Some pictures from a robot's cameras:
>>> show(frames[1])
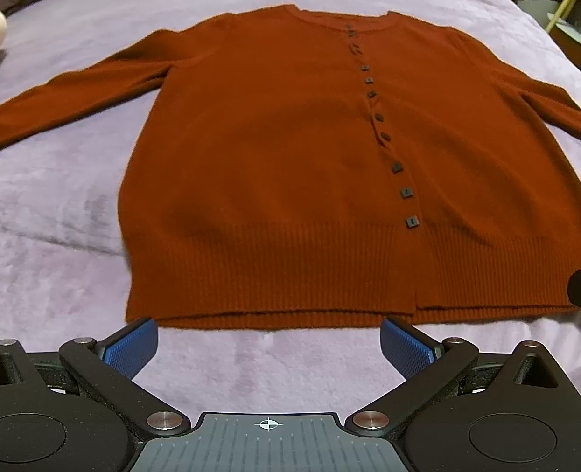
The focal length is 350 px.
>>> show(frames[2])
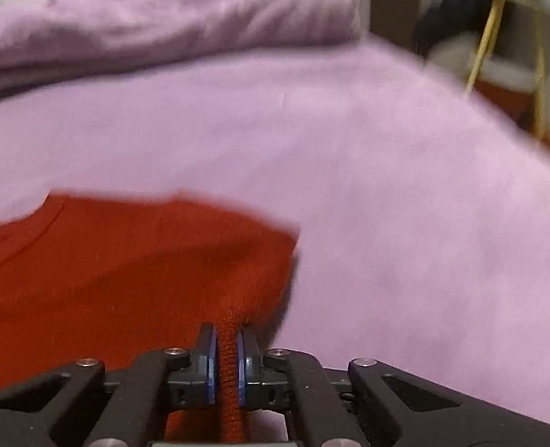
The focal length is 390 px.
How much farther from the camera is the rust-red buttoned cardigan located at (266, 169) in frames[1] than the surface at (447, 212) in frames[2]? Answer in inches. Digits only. 1.7
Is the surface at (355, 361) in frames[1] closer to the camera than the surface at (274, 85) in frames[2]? yep
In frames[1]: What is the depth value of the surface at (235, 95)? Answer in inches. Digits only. 13.9
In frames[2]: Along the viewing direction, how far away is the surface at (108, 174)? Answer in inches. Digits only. 11.9
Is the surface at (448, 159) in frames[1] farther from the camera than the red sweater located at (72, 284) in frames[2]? yep
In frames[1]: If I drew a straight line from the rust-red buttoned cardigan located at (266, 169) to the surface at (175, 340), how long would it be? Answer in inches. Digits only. 6.3
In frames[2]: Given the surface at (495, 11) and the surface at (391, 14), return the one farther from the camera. surface at (391, 14)
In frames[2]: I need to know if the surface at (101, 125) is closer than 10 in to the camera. nope
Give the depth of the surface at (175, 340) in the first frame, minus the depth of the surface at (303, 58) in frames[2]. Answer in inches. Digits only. -13.4
